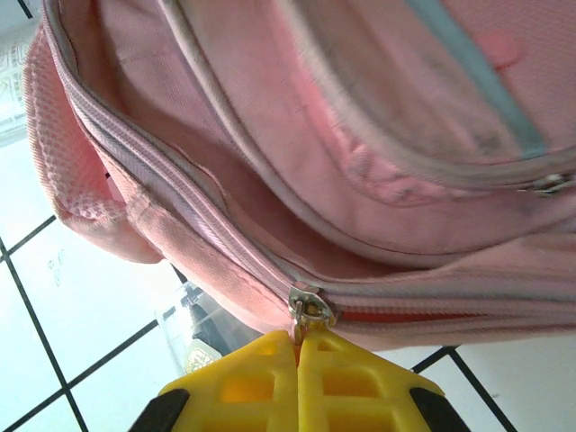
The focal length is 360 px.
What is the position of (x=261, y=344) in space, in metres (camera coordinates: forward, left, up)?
(0.082, 0.006, -0.029)

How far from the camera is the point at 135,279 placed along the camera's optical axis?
218mm

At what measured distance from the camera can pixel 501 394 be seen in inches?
6.66

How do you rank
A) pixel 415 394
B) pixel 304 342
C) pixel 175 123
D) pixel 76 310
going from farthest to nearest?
1. pixel 76 310
2. pixel 175 123
3. pixel 304 342
4. pixel 415 394

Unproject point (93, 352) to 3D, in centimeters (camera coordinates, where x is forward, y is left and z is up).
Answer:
(21.6, 12.0, -8.1)

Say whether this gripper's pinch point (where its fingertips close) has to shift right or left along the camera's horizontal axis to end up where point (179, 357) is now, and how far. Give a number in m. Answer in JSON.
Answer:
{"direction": "left", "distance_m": 0.064}

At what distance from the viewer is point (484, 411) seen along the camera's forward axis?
0.17 metres

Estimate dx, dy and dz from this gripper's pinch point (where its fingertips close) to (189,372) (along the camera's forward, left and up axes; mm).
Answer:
(97, 55, -47)

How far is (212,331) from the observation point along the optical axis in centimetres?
20.0

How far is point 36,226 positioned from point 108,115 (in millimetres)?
184

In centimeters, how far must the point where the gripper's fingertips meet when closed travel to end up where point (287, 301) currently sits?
1.4

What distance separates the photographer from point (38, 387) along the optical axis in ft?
0.72

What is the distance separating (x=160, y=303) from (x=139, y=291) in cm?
1.6

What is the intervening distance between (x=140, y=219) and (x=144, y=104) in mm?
38

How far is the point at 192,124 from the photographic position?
11.3 cm

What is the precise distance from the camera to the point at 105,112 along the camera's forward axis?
0.335 ft

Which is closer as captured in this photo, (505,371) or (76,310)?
(505,371)

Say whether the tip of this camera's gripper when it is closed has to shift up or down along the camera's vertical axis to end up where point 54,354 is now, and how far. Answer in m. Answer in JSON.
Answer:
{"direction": "down", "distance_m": 0.050}

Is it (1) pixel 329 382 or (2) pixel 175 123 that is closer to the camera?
(1) pixel 329 382

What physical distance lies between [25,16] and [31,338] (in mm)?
237

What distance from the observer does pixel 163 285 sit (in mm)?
213

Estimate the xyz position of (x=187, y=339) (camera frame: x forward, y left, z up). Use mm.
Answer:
(202, 57, -69)

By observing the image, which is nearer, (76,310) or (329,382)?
(329,382)

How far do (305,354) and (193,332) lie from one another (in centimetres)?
14.4

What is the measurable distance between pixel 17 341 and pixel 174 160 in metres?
0.22

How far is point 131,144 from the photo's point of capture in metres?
0.10

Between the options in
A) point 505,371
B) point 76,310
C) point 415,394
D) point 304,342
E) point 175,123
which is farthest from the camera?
point 76,310
